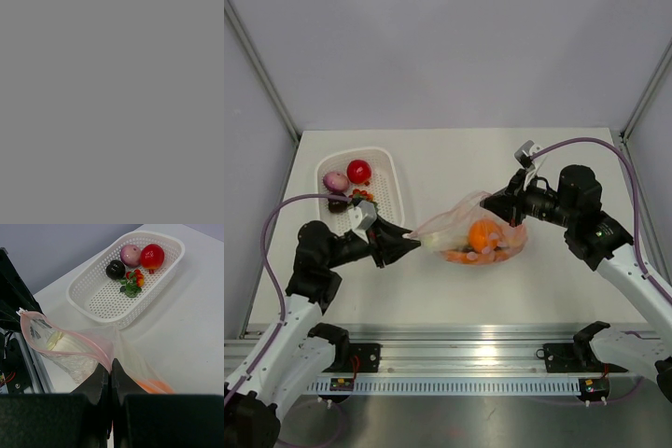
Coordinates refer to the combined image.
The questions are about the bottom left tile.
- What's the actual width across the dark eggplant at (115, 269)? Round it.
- That'd be about 6 centimetres.
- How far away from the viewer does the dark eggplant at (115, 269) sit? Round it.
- 60 centimetres, roughly.
